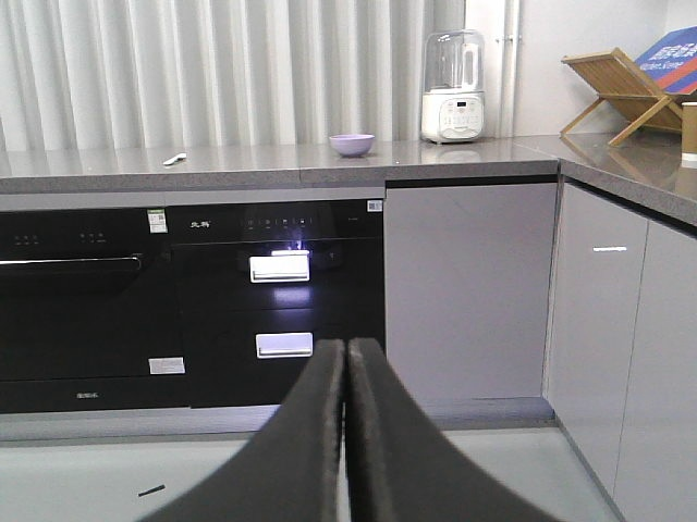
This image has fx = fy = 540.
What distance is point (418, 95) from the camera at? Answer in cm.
Approximately 198.8 cm.

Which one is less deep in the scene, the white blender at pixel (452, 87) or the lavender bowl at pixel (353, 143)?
The lavender bowl sits closer.

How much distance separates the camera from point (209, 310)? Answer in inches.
Approximately 61.0 in.

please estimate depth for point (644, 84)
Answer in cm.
Maybe 151.1 cm.

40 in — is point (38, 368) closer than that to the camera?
no

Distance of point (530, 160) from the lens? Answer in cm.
It's 142.6 cm away.

